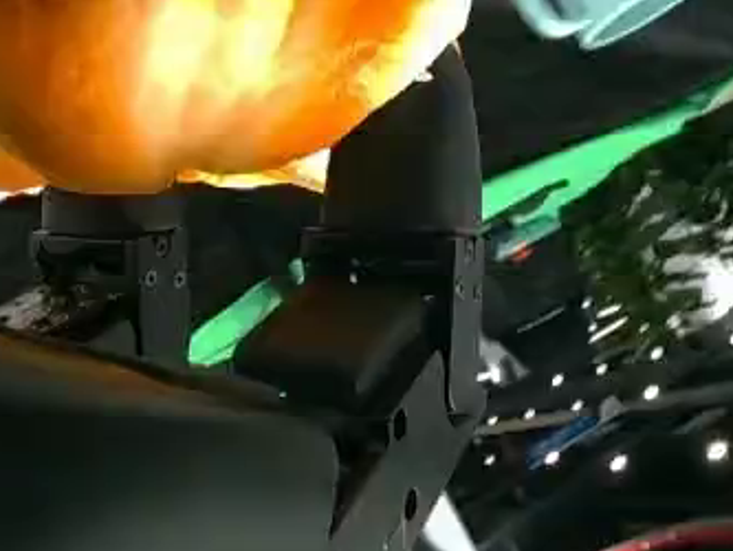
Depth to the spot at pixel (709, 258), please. The spot at pixel (709, 258) sits about 4.07 m away.
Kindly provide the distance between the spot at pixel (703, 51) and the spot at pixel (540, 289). They're about 2.52 m apart.
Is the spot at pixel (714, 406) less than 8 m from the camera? yes
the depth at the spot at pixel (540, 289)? Approximately 3.44 m.
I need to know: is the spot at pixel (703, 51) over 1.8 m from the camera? no
